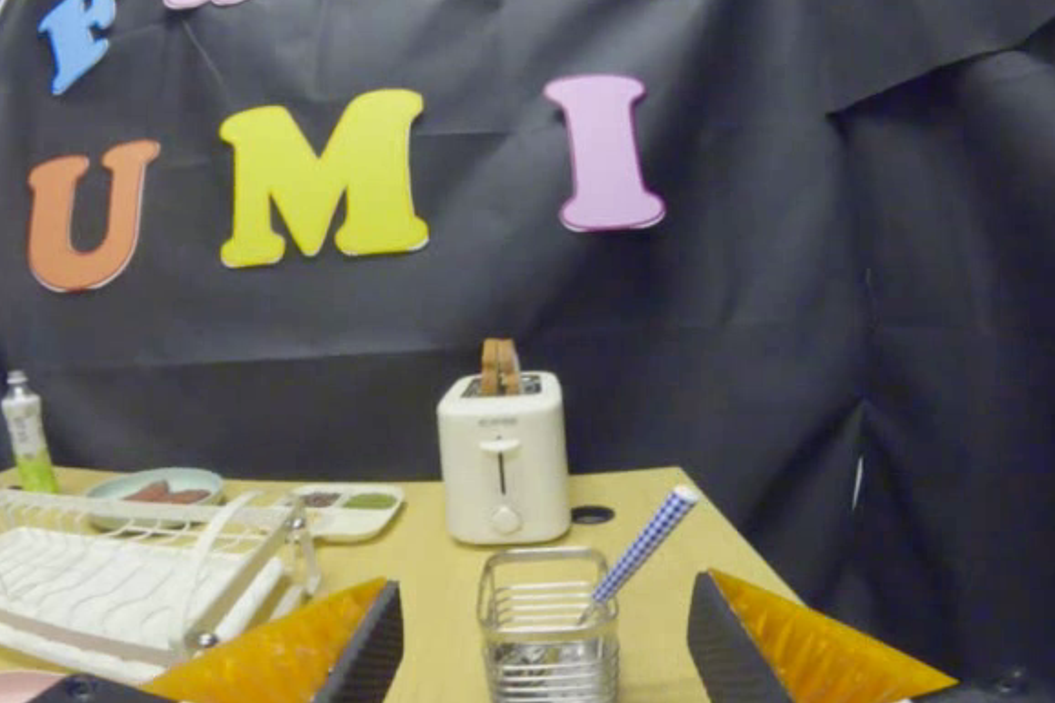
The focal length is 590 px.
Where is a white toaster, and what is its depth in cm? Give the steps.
Pixel: (497, 430)
Endpoints: (442, 463), (564, 454)
Apparent span = √((564 − 442)² + (463 − 454)²) = 122 px
Actual span ≈ 11.6 cm
Distance = focal length × actual span / apparent span = 590 × 11.6 / 122 = 56.1 cm
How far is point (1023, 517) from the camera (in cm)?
53.5
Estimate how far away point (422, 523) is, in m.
0.602
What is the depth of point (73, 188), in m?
0.763
